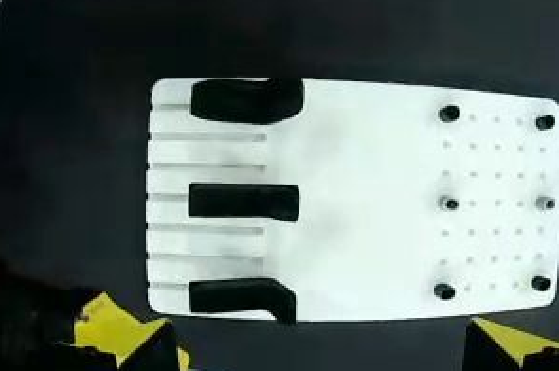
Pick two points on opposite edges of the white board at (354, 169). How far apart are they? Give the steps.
True size ≈ 15.5 cm
Endpoints: (354, 84), (354, 318)
Apparent size = 318 − 84 = 234 px
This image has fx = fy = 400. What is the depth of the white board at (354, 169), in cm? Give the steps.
Distance from the camera = focal length × true size / apparent size = 400 × 15.5 / 234 = 26.5 cm
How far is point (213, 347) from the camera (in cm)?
25.3
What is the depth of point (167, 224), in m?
0.244
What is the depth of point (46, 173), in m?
0.243
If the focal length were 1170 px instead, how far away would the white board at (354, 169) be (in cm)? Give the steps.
Distance from the camera = focal length × true size / apparent size = 1170 × 15.5 / 234 = 77.5 cm
